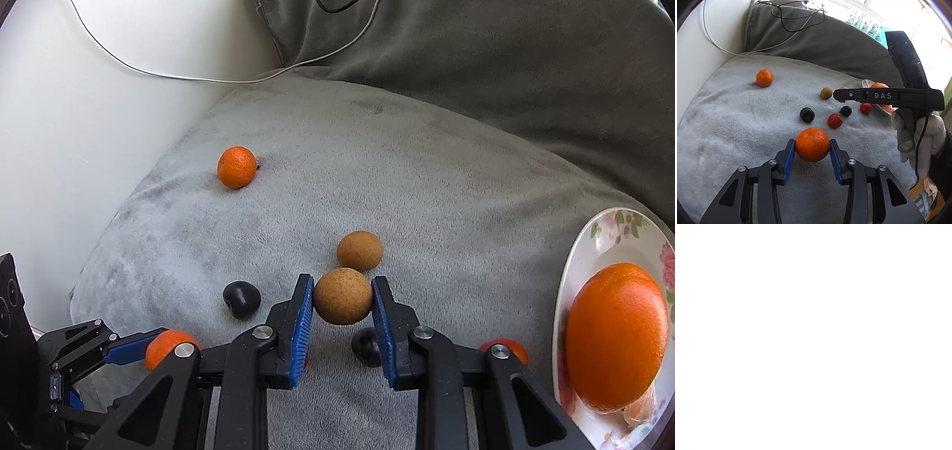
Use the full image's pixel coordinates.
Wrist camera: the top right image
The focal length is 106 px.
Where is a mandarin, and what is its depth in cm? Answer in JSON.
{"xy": [811, 145], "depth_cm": 10.1}
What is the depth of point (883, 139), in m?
0.19
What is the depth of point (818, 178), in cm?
11.3
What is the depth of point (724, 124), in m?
0.11
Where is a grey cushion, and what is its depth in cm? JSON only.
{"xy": [737, 120], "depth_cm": 12.7}
